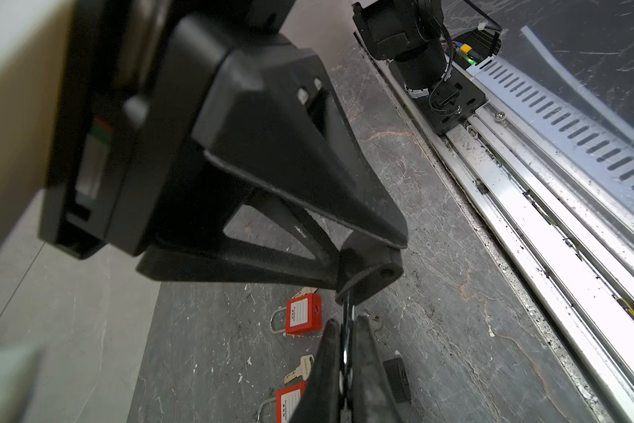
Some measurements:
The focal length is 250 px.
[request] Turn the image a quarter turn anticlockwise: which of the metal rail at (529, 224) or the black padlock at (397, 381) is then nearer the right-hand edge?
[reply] the black padlock
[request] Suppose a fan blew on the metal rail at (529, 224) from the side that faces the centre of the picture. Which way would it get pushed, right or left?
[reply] right
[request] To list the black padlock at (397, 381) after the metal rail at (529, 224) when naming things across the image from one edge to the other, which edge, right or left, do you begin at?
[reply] right
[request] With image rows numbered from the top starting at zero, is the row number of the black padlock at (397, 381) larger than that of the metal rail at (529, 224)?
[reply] yes
